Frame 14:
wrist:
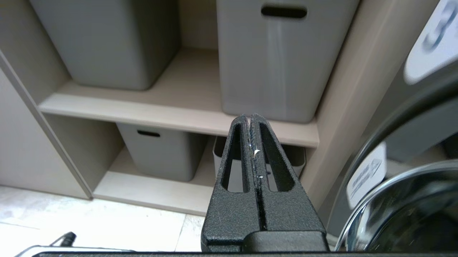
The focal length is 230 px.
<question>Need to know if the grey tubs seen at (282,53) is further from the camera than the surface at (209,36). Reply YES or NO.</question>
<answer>NO</answer>
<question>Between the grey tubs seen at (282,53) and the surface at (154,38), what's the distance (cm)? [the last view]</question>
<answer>38.4</answer>
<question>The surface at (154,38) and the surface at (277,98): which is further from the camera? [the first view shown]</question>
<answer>surface at (154,38)</answer>
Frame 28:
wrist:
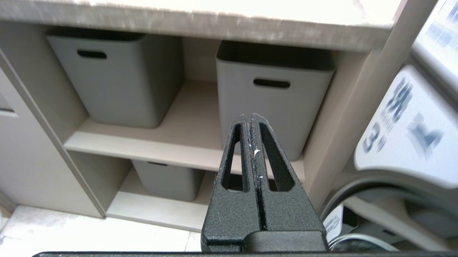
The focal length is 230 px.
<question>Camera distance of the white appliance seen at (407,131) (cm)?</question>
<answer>23.1</answer>
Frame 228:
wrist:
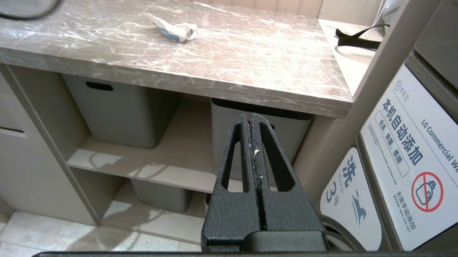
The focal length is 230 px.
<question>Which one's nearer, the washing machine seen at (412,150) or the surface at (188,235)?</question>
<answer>washing machine seen at (412,150)</answer>
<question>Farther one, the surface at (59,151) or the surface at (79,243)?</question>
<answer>surface at (79,243)</answer>
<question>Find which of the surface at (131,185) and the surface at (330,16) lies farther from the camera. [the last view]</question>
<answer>surface at (131,185)</answer>
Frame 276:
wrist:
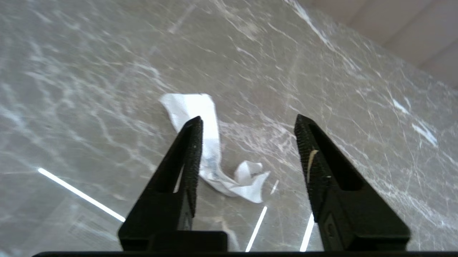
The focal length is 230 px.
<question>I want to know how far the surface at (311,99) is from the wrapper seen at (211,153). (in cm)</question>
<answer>17.1</answer>
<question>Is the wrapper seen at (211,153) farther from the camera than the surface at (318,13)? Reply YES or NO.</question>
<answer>NO</answer>
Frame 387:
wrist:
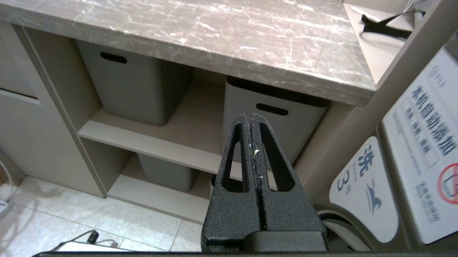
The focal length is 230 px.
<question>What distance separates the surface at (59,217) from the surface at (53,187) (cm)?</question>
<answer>15.7</answer>
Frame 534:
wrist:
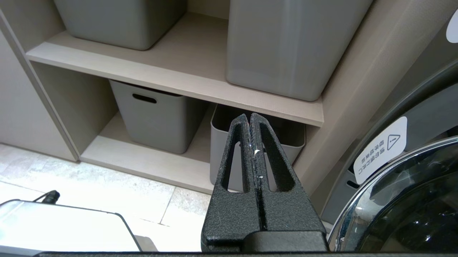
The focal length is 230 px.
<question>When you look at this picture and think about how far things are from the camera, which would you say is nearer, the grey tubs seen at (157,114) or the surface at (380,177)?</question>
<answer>surface at (380,177)</answer>
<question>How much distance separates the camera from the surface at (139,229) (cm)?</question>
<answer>72.2</answer>
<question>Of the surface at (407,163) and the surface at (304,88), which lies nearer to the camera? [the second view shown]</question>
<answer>surface at (407,163)</answer>
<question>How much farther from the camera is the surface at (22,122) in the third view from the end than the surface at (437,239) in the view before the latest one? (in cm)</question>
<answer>3.7</answer>
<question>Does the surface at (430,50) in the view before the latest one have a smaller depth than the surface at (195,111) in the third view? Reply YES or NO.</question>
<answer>YES</answer>
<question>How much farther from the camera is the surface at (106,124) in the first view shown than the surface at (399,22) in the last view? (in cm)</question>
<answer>56.3</answer>
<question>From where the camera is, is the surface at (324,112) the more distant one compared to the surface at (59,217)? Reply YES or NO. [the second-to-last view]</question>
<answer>NO</answer>
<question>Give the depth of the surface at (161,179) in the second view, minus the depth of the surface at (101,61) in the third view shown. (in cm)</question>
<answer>49.9</answer>
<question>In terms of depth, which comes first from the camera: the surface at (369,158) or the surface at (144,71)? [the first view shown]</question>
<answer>surface at (369,158)</answer>
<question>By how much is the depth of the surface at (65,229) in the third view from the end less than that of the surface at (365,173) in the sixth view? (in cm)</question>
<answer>9.4</answer>
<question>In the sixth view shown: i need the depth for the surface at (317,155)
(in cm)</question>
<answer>53.2</answer>
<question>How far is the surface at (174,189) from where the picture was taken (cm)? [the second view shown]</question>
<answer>95.5</answer>
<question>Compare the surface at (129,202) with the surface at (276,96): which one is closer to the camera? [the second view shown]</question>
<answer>surface at (276,96)</answer>
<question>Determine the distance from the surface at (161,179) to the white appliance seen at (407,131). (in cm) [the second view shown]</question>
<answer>84.7</answer>
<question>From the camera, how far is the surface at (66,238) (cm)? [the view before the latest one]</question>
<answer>93.1</answer>
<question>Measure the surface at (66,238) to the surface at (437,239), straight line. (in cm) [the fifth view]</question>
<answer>118.0</answer>
